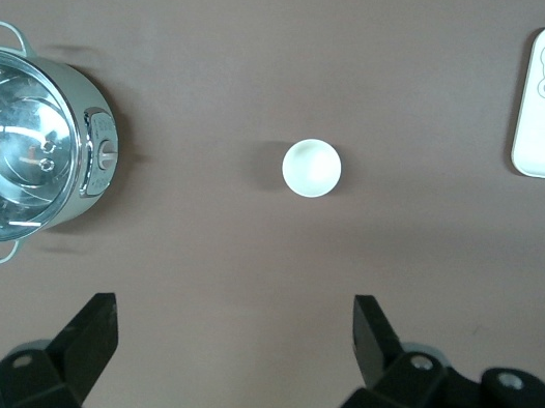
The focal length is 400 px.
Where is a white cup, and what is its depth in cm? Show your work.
Pixel: (311, 165)
Edge pixels: (291, 147), (332, 188)
Span in pixels = √((332 - 291)² + (188 - 147)²) = 58 px
Actual span ≈ 8.0 cm
Depth = focal length × actual span / span in pixels = 400 × 8.0 / 58 = 55.2 cm
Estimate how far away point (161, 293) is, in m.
0.647
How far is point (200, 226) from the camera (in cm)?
63.3
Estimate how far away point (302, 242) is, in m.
0.629
